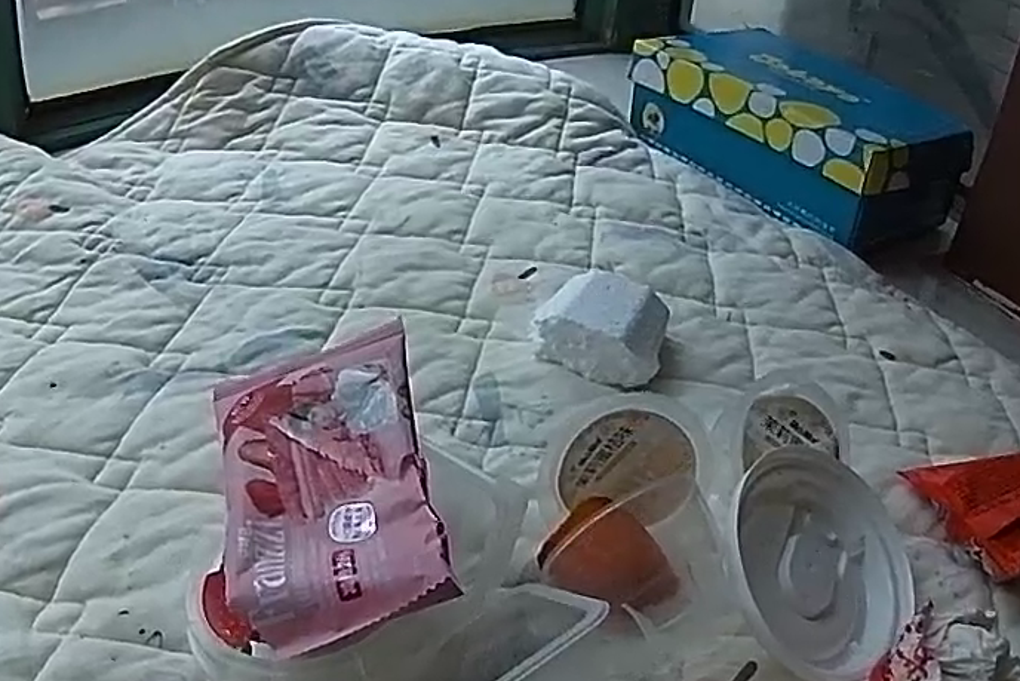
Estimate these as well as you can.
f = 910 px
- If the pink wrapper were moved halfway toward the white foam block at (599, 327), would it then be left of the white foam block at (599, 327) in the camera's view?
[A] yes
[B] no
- A
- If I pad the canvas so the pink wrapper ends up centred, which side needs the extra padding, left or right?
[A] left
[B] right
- A
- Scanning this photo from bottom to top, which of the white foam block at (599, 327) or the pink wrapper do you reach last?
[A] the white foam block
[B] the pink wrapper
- A
